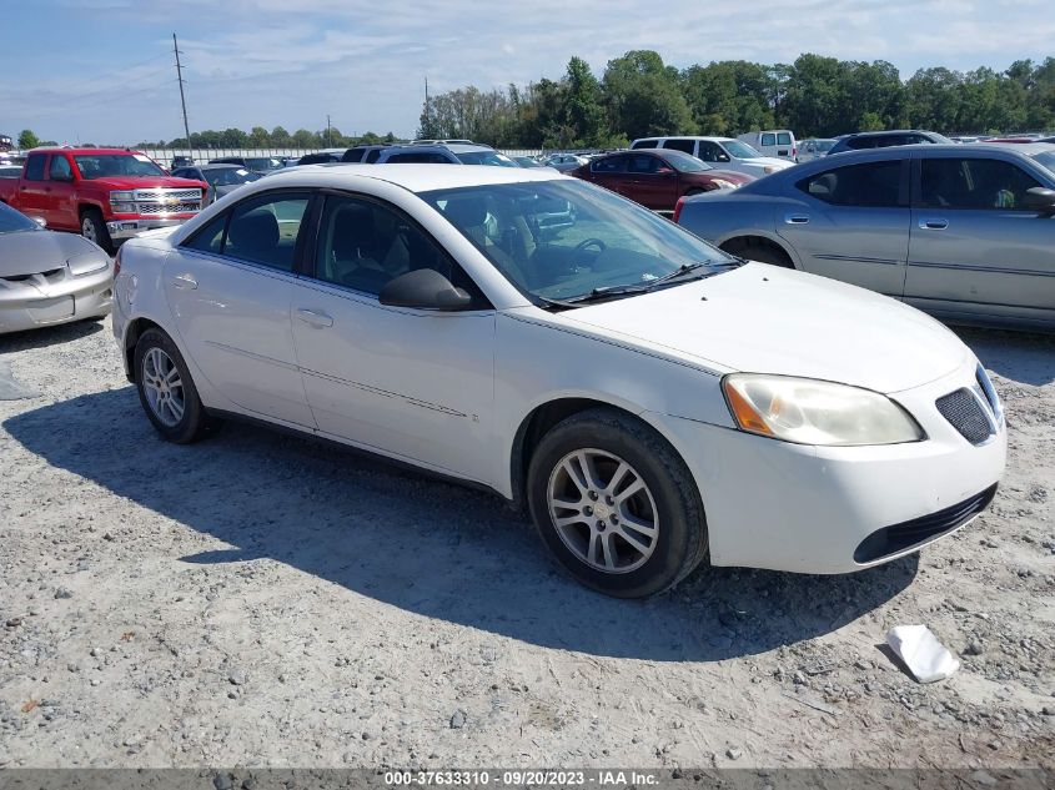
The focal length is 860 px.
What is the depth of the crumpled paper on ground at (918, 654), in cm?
292.6
